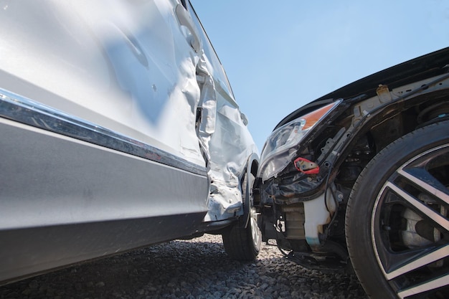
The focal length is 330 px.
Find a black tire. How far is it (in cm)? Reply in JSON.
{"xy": [244, 232], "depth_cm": 219.7}
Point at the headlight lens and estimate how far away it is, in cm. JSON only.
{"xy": [287, 141], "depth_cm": 158.2}
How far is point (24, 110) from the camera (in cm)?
80.3
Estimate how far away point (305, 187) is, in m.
1.450
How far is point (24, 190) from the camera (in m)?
0.800
